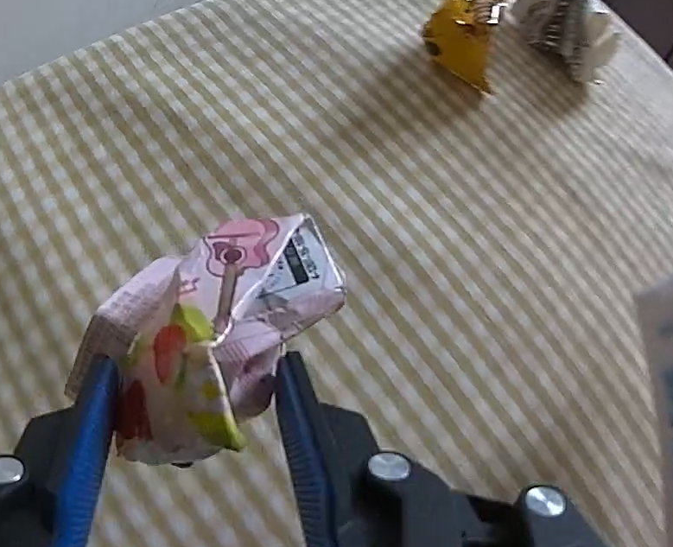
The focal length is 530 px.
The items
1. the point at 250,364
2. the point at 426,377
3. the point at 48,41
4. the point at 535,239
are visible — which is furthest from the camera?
the point at 48,41

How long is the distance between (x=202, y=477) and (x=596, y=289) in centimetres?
19.0

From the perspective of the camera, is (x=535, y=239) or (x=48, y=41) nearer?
(x=535, y=239)

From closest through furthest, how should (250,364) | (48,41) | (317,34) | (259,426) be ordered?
1. (250,364)
2. (259,426)
3. (317,34)
4. (48,41)

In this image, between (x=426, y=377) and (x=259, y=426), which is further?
(x=426, y=377)

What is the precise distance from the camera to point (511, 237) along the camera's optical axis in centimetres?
23.3

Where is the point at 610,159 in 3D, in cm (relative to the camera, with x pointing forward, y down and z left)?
(27.2, -6.0, -16.1)

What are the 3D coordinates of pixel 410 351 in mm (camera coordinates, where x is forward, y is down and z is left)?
(200, 29, -29)

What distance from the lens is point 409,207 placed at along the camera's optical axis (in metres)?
0.23

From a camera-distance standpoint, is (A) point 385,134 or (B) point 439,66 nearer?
(A) point 385,134

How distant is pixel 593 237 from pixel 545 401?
3.54 inches

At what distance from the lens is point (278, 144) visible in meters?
0.23

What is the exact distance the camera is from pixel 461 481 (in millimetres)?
184

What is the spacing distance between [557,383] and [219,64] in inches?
8.38

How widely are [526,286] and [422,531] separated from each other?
17.3cm

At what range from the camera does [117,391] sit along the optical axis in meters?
0.10

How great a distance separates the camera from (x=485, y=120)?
25.9 centimetres

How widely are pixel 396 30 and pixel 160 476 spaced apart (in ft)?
0.82

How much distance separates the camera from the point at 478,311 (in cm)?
21.4

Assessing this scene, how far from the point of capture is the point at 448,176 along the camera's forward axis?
0.24 m

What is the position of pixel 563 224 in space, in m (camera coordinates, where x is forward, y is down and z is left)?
(0.244, -0.022, -0.113)

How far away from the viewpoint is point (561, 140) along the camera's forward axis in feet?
0.88
